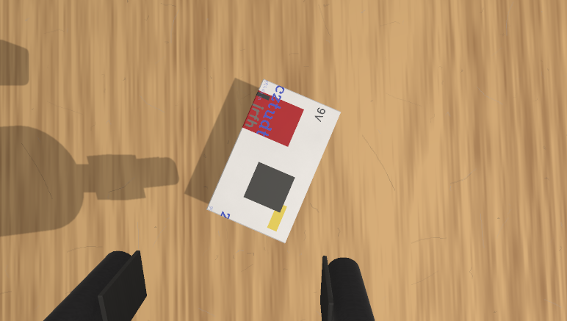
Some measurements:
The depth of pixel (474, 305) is 28.9 cm.
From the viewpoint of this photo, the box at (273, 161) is 26.0 cm away.
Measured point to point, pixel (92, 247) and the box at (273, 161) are 19.2 cm apart.
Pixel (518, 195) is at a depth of 29.4 cm.
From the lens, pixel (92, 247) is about 29.8 cm away.
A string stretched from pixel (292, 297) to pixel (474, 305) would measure 16.9 cm.
